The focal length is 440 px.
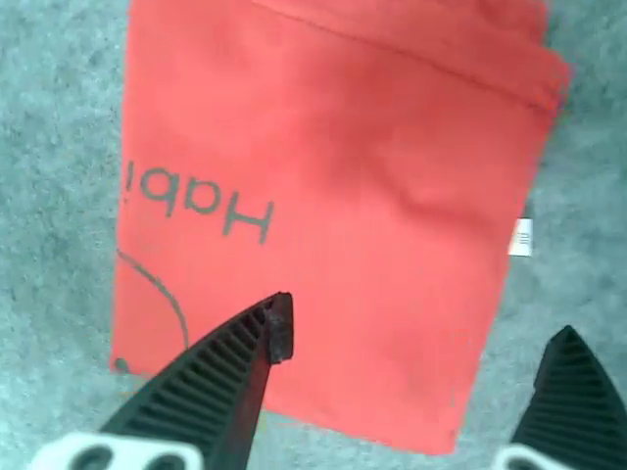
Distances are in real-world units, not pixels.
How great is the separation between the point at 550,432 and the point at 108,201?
0.18m

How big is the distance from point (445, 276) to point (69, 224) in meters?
0.17

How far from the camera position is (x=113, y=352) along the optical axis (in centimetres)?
21.2

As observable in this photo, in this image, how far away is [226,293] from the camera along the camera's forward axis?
0.644ft

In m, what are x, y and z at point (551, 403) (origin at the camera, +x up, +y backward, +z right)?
(-0.033, -0.086, 0.044)

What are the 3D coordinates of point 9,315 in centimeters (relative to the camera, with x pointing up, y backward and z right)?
(-3.9, -21.3, -15.1)

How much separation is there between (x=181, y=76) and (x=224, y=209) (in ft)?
0.18

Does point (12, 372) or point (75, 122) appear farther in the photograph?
point (12, 372)

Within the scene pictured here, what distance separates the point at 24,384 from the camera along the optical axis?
22.4cm

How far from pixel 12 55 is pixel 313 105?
4.95 inches

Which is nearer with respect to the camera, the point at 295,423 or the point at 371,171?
the point at 371,171

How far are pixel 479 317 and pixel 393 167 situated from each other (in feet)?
0.24

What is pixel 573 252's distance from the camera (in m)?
0.17

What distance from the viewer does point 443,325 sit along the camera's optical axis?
0.622ft

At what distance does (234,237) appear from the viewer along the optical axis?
0.619ft

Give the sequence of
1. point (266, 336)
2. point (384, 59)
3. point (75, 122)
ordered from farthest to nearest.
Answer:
point (75, 122) > point (384, 59) > point (266, 336)

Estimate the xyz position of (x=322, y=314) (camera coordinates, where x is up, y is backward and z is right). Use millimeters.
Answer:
(-35, -194, 0)

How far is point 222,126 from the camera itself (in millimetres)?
177

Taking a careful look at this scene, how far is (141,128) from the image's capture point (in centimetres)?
18.1

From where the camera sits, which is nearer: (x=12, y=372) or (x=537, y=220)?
(x=537, y=220)

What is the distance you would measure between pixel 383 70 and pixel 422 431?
0.16 m

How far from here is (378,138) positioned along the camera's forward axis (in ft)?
0.56

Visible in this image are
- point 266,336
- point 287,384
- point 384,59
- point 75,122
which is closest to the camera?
point 266,336
